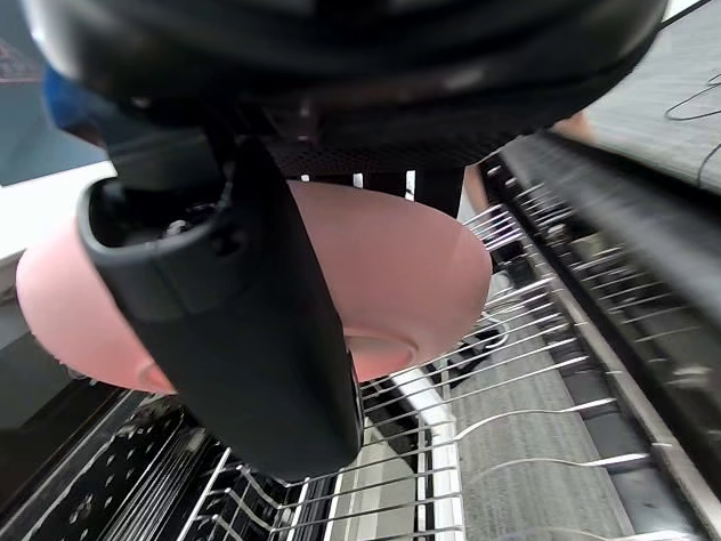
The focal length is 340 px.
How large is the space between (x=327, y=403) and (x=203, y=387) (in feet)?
0.075

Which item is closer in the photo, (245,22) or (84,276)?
(245,22)

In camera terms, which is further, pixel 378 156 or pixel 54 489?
pixel 54 489

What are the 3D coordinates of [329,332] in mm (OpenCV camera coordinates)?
(-6, 12, 65)

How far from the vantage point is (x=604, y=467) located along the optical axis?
0.708 ft

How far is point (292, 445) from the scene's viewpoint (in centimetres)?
7.2

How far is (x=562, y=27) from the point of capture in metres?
0.040

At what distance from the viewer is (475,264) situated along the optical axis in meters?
0.096

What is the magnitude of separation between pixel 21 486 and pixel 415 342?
0.266m

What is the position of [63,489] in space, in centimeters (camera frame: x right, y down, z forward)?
(-19.4, 14.3, 22.1)

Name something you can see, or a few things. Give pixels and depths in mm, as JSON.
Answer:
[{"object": "pink bowl", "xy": [419, 271], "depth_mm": 88}]

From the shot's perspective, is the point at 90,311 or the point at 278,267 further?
the point at 90,311

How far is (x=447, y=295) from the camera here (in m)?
0.093

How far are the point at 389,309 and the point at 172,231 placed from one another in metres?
0.056

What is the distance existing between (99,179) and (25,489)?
0.880 ft

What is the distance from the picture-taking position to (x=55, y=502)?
0.214 meters

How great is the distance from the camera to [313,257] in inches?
2.47

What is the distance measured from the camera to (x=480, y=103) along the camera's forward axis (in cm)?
4.9
